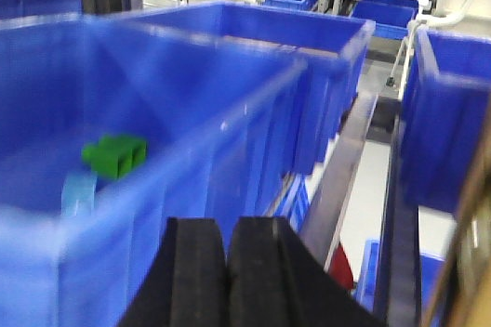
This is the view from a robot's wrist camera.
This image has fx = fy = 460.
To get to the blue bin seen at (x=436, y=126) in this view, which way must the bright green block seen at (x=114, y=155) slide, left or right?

right

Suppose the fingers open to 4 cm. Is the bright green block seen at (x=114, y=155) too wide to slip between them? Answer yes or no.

yes

